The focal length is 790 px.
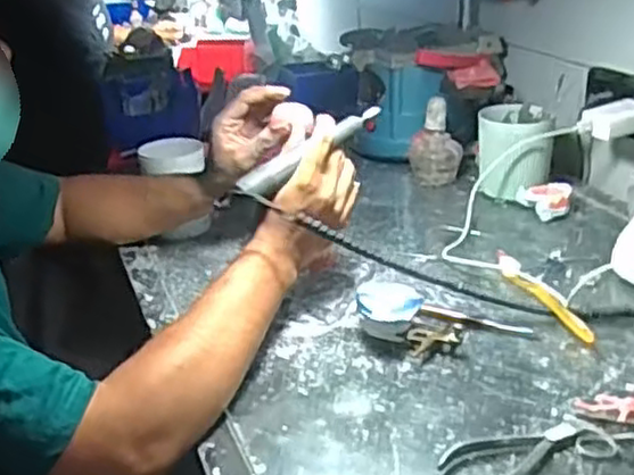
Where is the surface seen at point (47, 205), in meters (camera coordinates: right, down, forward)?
(-0.320, -0.039, 0.945)

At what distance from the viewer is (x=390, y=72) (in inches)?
45.65

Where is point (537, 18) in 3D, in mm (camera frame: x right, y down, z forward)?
(326, -323, 1170)

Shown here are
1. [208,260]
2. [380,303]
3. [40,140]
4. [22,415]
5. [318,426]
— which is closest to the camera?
[22,415]

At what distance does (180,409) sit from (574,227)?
57.2 centimetres

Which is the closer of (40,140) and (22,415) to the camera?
(22,415)

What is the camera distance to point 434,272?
0.86 meters

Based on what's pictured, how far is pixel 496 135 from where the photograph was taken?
3.306ft

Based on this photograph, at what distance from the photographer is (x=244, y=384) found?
69.3 centimetres

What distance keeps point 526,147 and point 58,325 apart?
1.77 meters

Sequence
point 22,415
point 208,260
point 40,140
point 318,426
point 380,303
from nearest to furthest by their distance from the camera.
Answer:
point 22,415 < point 318,426 < point 380,303 < point 208,260 < point 40,140

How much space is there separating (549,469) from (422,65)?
27.29 inches

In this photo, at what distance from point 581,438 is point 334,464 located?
0.19 m

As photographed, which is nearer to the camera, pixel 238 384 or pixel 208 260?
pixel 238 384

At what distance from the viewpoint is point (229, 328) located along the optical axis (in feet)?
2.18

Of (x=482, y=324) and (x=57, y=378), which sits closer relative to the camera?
(x=57, y=378)

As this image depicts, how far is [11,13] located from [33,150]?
0.32 metres

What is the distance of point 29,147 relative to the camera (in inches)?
73.09

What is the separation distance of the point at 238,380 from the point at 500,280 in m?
0.33

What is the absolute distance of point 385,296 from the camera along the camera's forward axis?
2.488 feet

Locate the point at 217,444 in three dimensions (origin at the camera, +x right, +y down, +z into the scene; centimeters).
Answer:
(-7.8, 16.4, 62.7)

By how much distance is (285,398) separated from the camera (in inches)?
26.67

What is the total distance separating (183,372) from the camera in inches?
24.19
